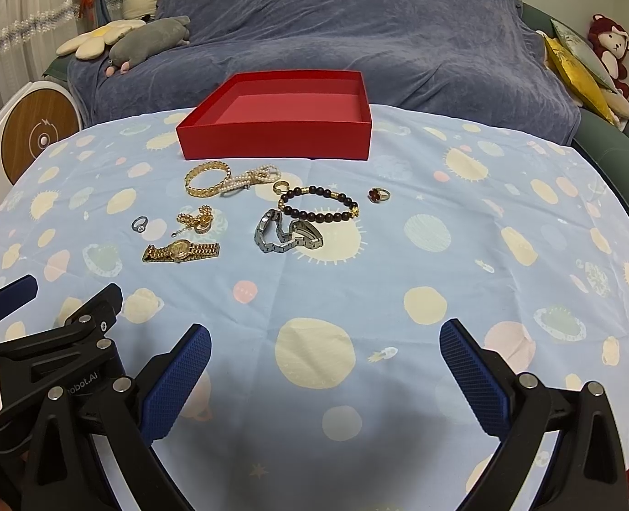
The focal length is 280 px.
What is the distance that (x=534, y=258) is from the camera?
0.731 ft

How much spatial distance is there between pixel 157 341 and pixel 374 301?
16.7cm

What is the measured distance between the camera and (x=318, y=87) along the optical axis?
0.455m

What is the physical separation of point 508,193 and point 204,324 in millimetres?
364

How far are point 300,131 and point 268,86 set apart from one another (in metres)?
0.253

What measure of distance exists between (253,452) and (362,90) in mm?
476

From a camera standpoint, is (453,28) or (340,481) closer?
(340,481)

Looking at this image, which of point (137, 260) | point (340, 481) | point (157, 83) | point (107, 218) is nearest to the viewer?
point (340, 481)

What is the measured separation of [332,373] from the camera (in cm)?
17.0

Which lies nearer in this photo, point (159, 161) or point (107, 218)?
point (107, 218)

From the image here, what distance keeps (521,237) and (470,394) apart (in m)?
0.243

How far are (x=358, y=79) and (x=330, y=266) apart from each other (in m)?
0.388

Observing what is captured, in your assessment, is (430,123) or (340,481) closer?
(340,481)

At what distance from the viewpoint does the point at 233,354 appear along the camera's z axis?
0.178 m

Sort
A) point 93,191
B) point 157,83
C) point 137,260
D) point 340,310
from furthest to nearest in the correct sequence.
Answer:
point 157,83, point 93,191, point 137,260, point 340,310

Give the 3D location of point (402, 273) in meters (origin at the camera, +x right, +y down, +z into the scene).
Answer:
(0.072, 0.015, 0.221)

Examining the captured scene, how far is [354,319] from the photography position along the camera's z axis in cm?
19.5

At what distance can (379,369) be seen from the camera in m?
0.171

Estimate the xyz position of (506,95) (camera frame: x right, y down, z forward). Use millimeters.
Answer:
(682, -559, 700)

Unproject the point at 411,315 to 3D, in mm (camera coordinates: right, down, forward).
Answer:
(71, 45, 196)

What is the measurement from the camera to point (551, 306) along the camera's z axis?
18.9 centimetres

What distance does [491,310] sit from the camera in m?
0.193

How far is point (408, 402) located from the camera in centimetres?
15.6
